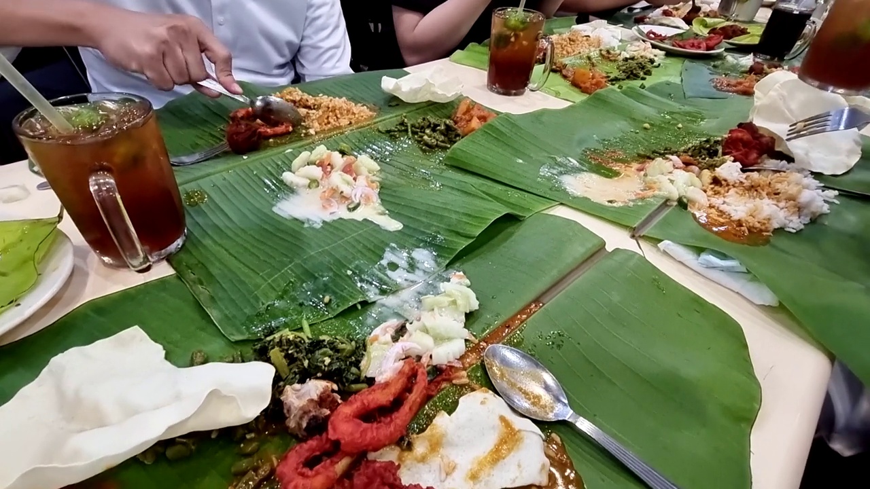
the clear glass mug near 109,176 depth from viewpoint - 438 mm
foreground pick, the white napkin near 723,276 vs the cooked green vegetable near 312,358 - the cooked green vegetable
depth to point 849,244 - 569 mm
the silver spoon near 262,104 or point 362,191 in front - point 362,191
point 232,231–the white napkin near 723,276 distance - 431 mm
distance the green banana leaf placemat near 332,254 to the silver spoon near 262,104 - 276 mm
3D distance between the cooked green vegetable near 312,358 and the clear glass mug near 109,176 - 197 mm
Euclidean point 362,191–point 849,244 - 462 mm
